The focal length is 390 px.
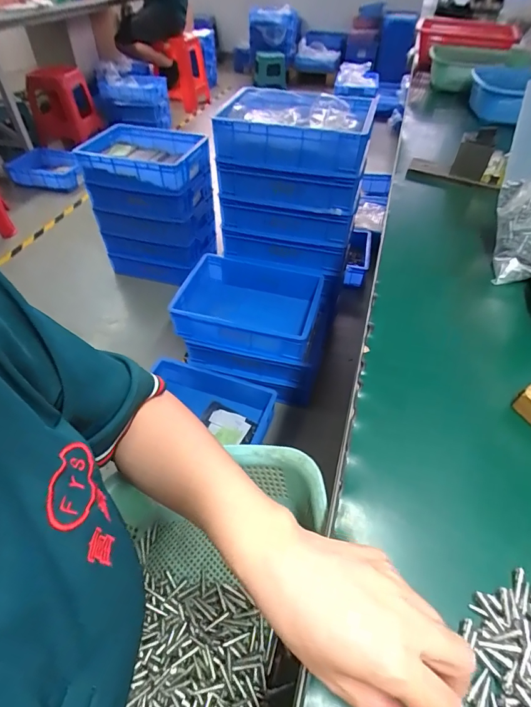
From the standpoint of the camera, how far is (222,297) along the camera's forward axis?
1318mm

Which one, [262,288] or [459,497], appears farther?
[262,288]

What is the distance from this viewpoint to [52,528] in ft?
0.645

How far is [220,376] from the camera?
122.7 centimetres

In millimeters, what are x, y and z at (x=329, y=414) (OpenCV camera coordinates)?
(190, 183, 1175)

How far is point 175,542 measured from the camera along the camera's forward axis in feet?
1.313

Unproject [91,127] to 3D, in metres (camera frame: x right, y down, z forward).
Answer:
(-1.055, -1.370, 2.375)

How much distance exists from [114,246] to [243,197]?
2.393 ft

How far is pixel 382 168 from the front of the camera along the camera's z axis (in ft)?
7.448

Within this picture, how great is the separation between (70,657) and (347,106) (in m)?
1.328

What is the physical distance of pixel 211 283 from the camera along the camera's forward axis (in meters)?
1.322

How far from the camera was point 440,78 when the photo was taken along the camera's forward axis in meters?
1.065

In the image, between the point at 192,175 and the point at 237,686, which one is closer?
the point at 237,686

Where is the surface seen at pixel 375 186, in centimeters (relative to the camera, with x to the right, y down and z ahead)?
(60.3, -91.6, 215.5)

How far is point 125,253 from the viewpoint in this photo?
1.620 m

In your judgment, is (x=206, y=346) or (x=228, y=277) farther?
(x=228, y=277)

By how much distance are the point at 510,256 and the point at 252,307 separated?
91.3cm

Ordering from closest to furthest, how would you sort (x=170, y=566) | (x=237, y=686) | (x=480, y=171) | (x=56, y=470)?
(x=56, y=470) < (x=237, y=686) < (x=170, y=566) < (x=480, y=171)

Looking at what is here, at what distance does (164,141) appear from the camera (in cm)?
151.5

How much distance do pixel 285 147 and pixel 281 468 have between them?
883 millimetres

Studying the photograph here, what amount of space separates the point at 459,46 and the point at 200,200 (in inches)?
37.82

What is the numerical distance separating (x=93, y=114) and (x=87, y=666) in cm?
283.3

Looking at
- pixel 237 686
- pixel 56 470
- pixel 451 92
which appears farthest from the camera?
pixel 451 92
